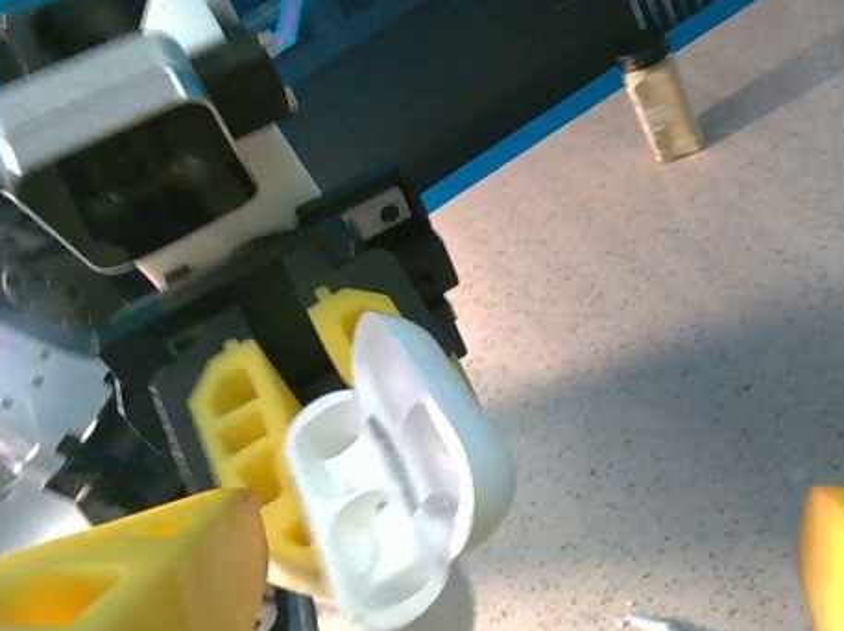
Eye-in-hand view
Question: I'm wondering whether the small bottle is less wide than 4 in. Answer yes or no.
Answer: Yes.

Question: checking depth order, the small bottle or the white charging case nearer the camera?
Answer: The white charging case is closest.

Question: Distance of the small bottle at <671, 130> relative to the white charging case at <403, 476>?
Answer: Looks like 20.2 in.

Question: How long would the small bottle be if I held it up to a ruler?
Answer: Approximately 4.2 in.

